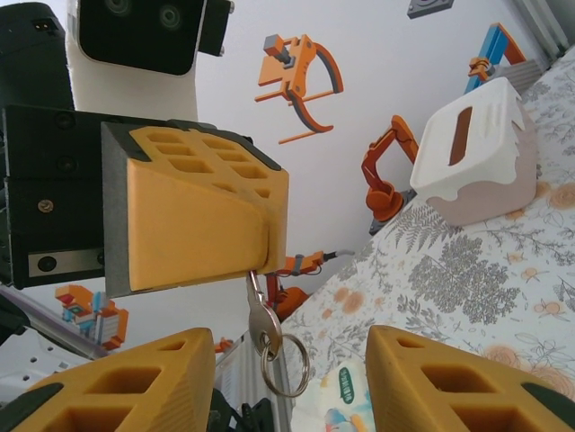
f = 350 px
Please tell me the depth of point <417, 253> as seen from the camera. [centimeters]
51.4 centimeters

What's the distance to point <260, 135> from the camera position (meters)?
0.631 meters

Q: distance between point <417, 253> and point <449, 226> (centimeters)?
5.9 centimeters

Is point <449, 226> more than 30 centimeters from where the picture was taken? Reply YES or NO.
YES

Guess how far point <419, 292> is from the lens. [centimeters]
45.9 centimeters

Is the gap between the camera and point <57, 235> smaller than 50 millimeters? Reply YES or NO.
NO

